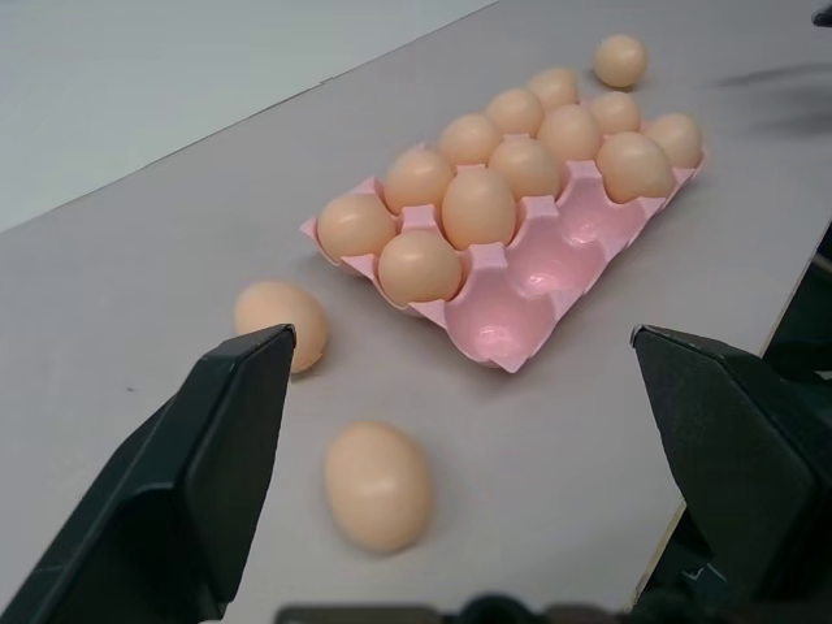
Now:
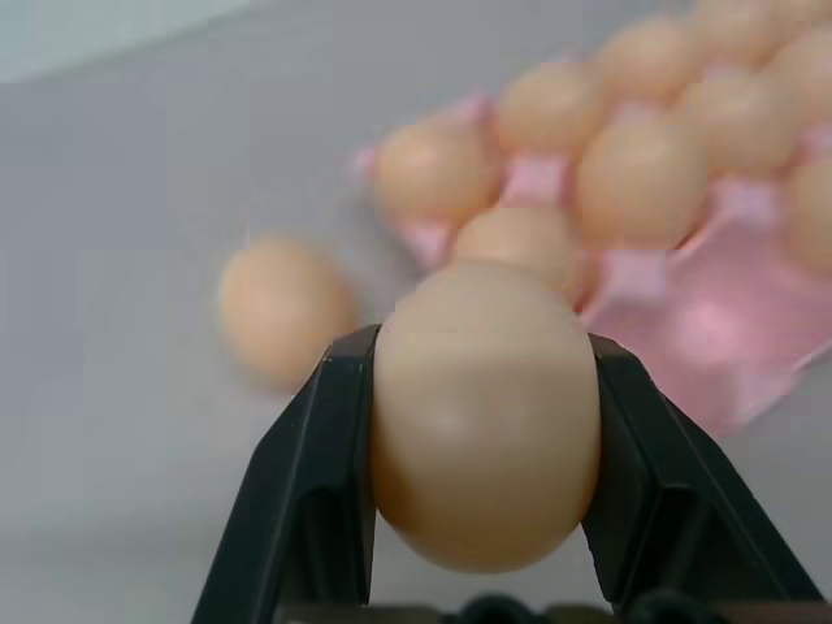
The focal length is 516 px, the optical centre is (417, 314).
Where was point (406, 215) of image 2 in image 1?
[345, 251]
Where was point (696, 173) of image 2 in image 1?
[507, 197]
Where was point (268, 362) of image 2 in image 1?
hidden
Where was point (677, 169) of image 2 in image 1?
[496, 196]
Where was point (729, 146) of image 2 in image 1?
[523, 179]
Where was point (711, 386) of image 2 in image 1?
[541, 307]
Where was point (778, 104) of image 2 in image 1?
[543, 153]
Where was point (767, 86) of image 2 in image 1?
[535, 145]
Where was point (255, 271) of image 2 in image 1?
[261, 297]
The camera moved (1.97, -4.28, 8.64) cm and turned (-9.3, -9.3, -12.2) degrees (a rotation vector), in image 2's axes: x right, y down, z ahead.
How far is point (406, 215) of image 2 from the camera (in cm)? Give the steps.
In image 1: (345, 251)
Lens distortion: small
With the camera's turn undone = (345, 251) rotated by (9.3, 9.3, 12.2) degrees = (452, 159)
Disparity in y = 159 - 215 = -56 px
Pixels from centre = 159 - 314 = -155 px
Depth = (focal length * move down - pixels from centre * move ahead) / disparity = (516 * (-4.28) - (-155) * 8.64) / (-56) = (-2208.48 - (-1339.2)) / (-56) = -869.28 / (-56) = 15.5 cm
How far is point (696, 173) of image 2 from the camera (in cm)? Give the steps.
In image 1: (507, 197)
Lens distortion: small
With the camera's turn undone = (507, 197) rotated by (9.3, 9.3, 12.2) degrees = (638, 131)
Disparity in x = 638 - 696 = -58 px
Pixels from centre = 638 - 417 = 221 px
Depth = (focal length * move right - pixels from centre * move ahead) / disparity = (516 * 1.97 - 221 * 8.64) / (-58) = (1016.52 - 1909.44) / (-58) = -892.92 / (-58) = 15.4 cm
